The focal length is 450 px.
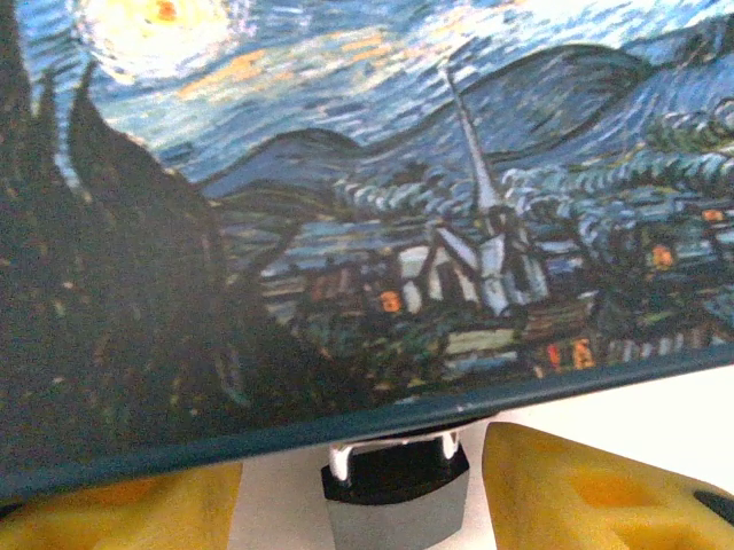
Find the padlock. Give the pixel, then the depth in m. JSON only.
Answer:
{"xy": [396, 504], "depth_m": 0.083}

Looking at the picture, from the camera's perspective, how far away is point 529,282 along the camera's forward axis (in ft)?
0.182

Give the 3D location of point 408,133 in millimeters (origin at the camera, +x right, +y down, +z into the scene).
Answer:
(6, -19, 59)

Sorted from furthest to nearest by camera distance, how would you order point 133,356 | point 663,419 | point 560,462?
point 663,419, point 560,462, point 133,356

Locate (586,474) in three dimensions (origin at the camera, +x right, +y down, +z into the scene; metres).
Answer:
(0.036, 0.031, 0.071)

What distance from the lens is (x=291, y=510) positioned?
0.116m

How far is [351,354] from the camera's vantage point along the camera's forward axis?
0.173ft

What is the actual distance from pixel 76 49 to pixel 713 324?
0.090 metres

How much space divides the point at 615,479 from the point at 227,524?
0.069 m

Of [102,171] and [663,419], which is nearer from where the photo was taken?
[102,171]

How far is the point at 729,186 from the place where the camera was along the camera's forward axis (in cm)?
6.1

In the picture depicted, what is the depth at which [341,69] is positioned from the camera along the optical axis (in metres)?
0.060

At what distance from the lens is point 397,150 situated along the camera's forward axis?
0.058 metres

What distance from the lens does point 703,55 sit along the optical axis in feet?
0.215

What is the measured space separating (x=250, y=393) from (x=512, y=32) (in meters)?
0.060

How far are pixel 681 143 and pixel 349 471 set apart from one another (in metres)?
0.074

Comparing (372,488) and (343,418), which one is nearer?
(343,418)

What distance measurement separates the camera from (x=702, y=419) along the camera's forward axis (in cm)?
12.7
